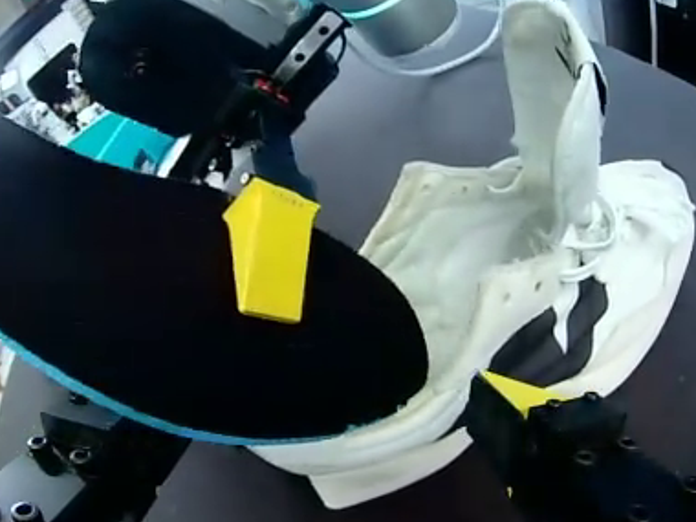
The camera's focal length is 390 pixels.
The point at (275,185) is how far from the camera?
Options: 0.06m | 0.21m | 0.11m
0.11m
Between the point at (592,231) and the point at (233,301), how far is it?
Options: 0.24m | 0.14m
0.14m
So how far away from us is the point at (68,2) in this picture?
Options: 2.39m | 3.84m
3.84m
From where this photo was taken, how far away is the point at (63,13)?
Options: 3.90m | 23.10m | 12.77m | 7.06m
3.90m
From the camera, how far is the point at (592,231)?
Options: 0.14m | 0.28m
0.14m
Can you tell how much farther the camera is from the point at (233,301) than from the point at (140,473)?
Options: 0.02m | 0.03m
0.03m
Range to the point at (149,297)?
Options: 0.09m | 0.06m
0.09m
